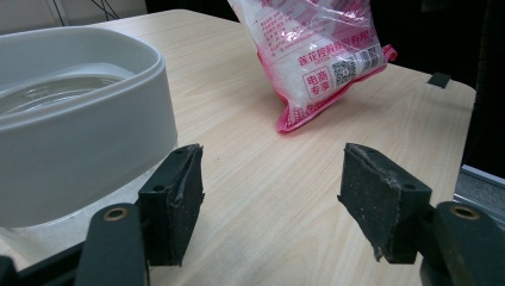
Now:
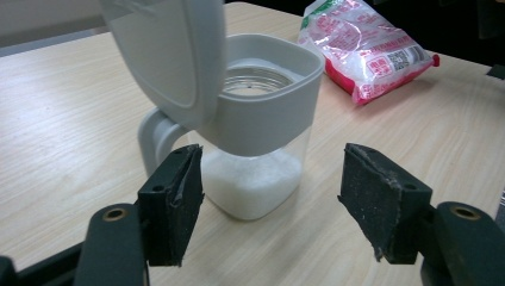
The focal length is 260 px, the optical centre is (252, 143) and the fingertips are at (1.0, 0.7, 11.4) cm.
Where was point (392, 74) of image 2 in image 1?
[331, 91]
